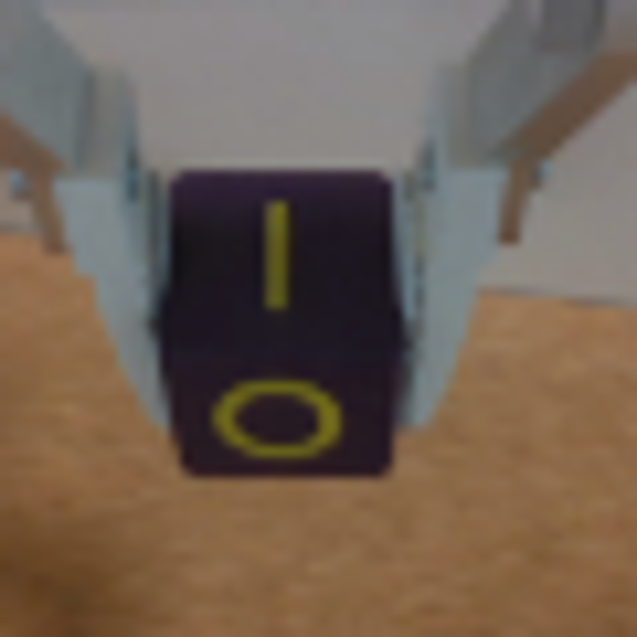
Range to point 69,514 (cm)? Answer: 40.8
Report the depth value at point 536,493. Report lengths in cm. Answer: 40.8
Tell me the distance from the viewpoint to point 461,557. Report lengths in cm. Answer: 39.3
